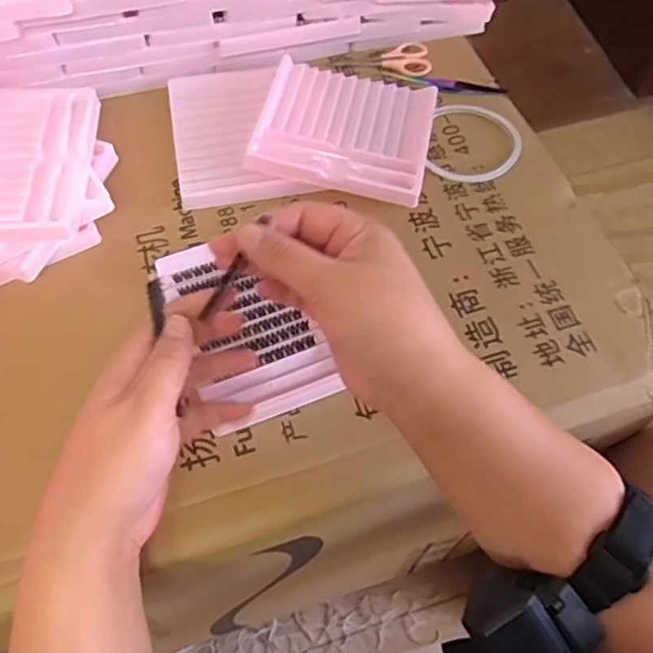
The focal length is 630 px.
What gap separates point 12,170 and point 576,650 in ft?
1.51

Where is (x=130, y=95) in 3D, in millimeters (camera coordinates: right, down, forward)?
(-180, -212, 563)

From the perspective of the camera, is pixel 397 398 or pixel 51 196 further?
pixel 51 196

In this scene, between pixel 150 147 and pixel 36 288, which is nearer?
pixel 36 288

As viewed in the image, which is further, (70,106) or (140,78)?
(140,78)

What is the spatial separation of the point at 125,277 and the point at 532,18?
54.48 inches

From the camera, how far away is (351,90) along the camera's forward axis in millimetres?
560

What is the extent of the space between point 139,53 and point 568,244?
1.303 ft

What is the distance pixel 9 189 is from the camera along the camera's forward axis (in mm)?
442

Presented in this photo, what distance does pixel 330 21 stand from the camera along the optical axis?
564mm

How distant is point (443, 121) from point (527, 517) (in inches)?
14.44

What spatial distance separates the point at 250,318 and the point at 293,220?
3.22 inches

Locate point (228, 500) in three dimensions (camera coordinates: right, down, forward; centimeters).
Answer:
(-6.1, 10.8, 39.7)

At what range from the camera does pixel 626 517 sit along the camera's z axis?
318 mm

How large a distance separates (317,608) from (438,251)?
1.883ft

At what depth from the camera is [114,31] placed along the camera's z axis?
521 millimetres

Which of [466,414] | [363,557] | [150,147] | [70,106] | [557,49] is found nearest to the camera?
[466,414]

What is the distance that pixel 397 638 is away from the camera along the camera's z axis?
856 millimetres

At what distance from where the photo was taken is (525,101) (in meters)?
1.41

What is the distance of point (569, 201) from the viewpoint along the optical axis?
52.2cm

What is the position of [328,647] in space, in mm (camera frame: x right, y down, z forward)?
(1, 412, 842)

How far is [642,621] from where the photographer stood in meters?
0.31

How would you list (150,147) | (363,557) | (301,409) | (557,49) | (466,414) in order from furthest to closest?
(557,49)
(363,557)
(150,147)
(301,409)
(466,414)
